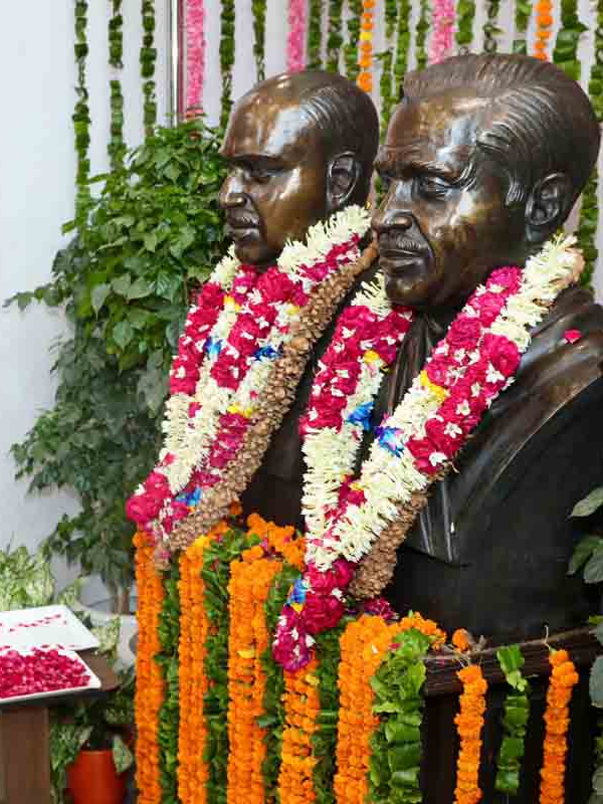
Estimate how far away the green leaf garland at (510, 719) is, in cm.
213.7
